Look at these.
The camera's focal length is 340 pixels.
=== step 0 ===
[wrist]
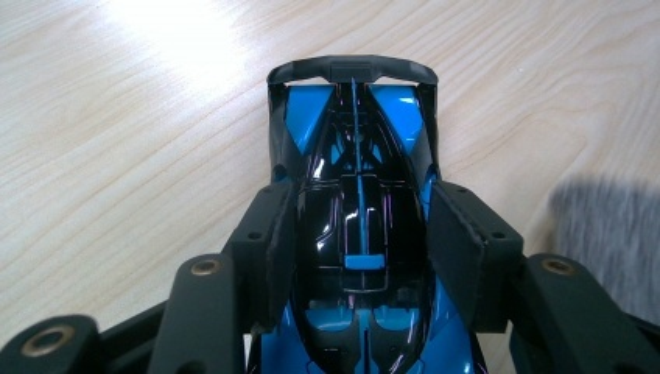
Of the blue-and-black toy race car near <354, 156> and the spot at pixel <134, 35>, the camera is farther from the spot at pixel <134, 35>.
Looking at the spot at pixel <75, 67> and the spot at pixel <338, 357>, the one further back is the spot at pixel <75, 67>.
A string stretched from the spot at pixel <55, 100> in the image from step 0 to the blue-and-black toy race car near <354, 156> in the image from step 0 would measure 16.9 cm.
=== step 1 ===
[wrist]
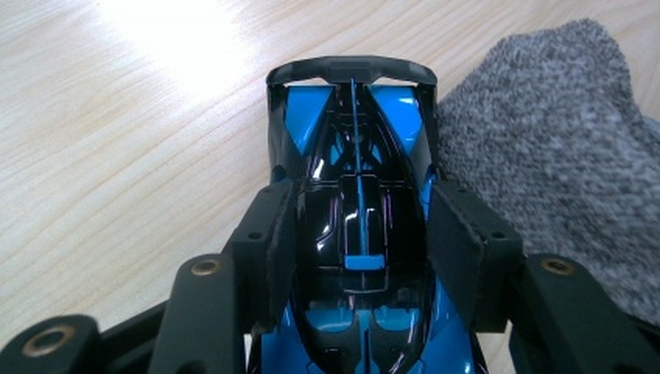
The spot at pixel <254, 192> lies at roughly 14.7 cm from the camera.
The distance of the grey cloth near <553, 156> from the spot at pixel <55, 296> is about 18.8 cm.
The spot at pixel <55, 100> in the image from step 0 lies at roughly 17.4 cm from the camera.
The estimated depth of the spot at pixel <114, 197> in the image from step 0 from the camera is 14.6 cm.
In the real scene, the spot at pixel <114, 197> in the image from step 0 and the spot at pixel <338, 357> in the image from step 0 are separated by 12.1 cm, point to point.
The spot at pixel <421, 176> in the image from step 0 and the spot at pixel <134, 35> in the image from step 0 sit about 19.4 cm from each other.
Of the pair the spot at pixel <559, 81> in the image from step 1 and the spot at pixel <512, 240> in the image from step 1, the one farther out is the spot at pixel <559, 81> in the image from step 1.
